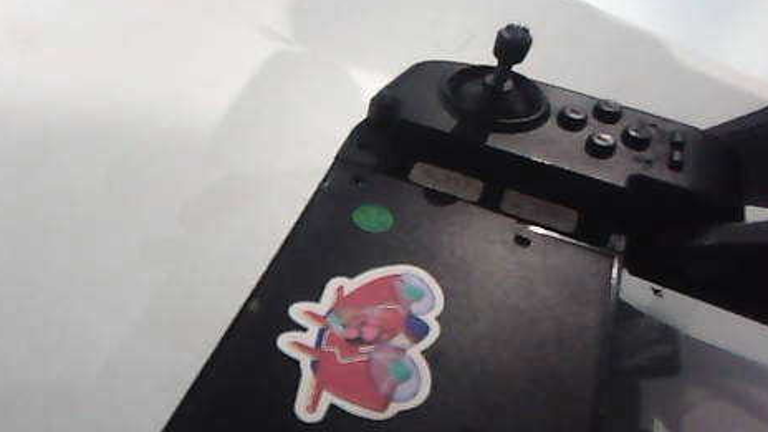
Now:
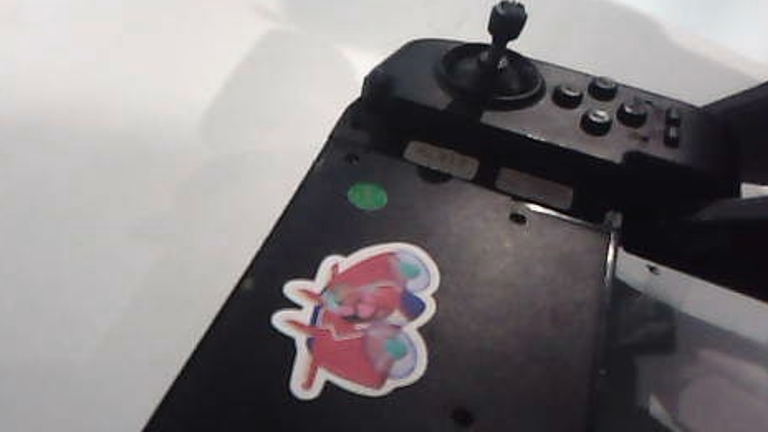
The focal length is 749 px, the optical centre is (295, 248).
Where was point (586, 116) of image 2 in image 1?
[591, 139]
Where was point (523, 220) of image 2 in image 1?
[527, 243]
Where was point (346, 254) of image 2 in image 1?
[352, 275]
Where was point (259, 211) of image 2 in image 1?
[264, 231]
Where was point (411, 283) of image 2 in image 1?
[415, 306]
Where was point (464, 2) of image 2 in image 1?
[470, 22]
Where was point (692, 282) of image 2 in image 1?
[696, 304]
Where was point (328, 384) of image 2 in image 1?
[332, 407]
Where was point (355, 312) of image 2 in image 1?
[359, 334]
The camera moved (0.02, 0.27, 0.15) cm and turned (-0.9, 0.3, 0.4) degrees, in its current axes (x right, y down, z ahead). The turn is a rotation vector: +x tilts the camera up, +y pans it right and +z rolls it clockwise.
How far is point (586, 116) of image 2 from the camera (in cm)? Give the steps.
Same point in image 1: (591, 139)
Lens distortion: small
With the camera's turn undone = (591, 139) rotated by (0.9, -0.3, -0.4) degrees = (586, 125)
Parallax in y = 125 - 116 = 9 px, too small to triangulate
Depth by eye ≈ 20.7 cm
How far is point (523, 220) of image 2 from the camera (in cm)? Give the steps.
Same point in image 1: (527, 243)
Lens distortion: small
With the camera's turn undone = (527, 243) rotated by (0.9, -0.3, -0.4) degrees = (523, 230)
Parallax in y = 230 - 220 = 10 px
Pixels from centre = 230 - 248 = -18 px
Depth = (focal length × move down - pixels from centre × move ahead) / parallax = (749 × 0.27 - (-18) × 0.15) / 10 = (202.23 - (-2.7)) / 10 = 204.93 / 10 = 20.5 cm
